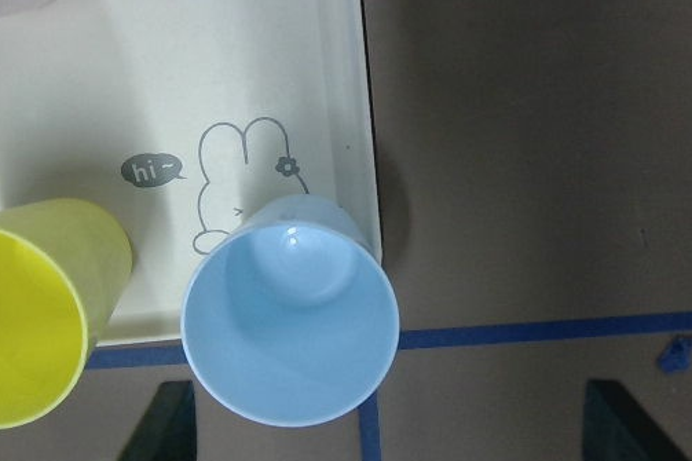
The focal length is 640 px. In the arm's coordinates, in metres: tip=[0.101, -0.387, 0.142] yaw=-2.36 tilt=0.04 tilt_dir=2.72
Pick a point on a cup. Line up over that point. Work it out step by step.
Cup: pixel (289, 317)
Spot straight below the gripper: (379, 296)
Error right in the picture ≈ -0.038 m
Error up in the picture ≈ -0.031 m
Picture right, in the arm's axes = (cos(yaw), sin(yaw)) = (cos(-2.36), sin(-2.36)) = (-0.710, -0.704)
Picture up, in the arm's axes = (-sin(yaw), cos(yaw)) = (0.704, -0.710)
Move = error right * picture right + error up * picture up = -0.038 * (-0.710, -0.704) + (-0.031) * (0.704, -0.710) = (0.005, 0.049) m
New position = tip + move = (0.101, -0.387) + (0.005, 0.049) = (0.106, -0.338) m
Distance to move = sqrt(0.005^2 + 0.049^2) = 0.049 m
Lined up before the move (within 0.02 m)? 0.049 >= 0.02, so no
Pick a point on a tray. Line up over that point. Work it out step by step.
Tray: pixel (185, 90)
Spot straight below the gripper: (379, 296)
Error right in the picture ≈ -0.083 m
Error up in the picture ≈ 0.073 m
Picture right, in the arm's axes = (cos(yaw), sin(yaw)) = (cos(-2.36), sin(-2.36)) = (-0.710, -0.704)
Picture up, in the arm's axes = (-sin(yaw), cos(yaw)) = (0.704, -0.710)
Move = error right * picture right + error up * picture up = -0.083 * (-0.710, -0.704) + 0.073 * (0.704, -0.710) = (0.110, 0.007) m
New position = tip + move = (0.101, -0.387) + (0.110, 0.007) = (0.211, -0.380) m
Distance to move = sqrt(0.110^2 + 0.007^2) = 0.110 m
Lined up before the move (within 0.02 m)? 0.110 >= 0.02, so no
